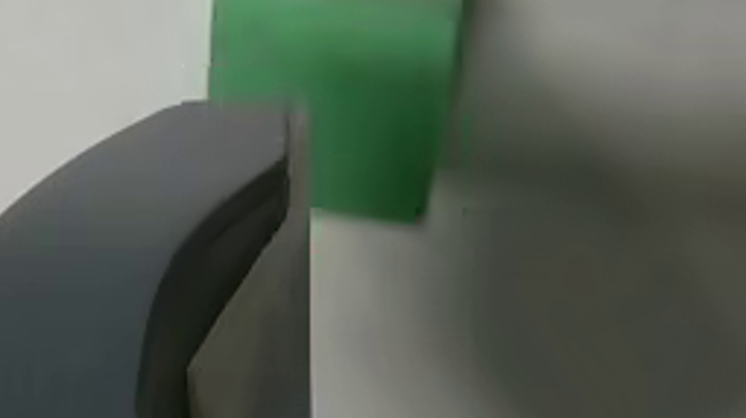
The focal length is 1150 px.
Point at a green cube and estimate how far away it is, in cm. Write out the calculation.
Position in the image: (343, 33)
Edges: (212, 63), (453, 90)
Apparent span = sqrt((453 - 212)^2 + (90 - 63)^2) = 243 px
Real span: about 3.9 cm
Depth = focal length * real span / apparent span = 1150 * 3.9 / 243 = 18.5 cm
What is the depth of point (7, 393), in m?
0.083
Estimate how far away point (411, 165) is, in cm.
18.9
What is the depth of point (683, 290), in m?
0.236
